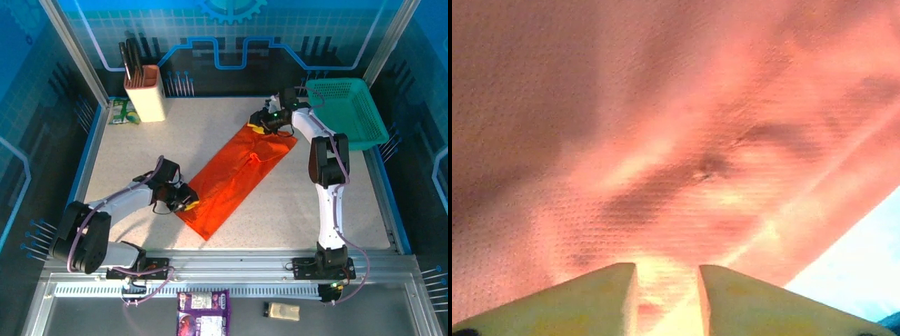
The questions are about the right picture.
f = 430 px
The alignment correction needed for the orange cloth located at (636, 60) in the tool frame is 0.7cm left and 4.0cm up.
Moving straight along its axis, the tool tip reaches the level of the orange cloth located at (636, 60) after 3.2cm.
